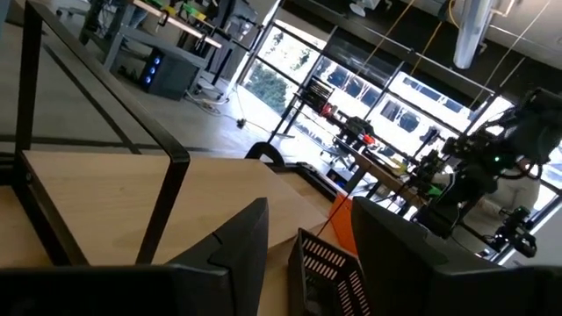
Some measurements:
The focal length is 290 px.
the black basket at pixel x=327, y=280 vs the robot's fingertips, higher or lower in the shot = lower
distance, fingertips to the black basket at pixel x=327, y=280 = 14.7 in
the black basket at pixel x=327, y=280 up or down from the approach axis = down
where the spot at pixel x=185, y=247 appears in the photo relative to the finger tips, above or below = below
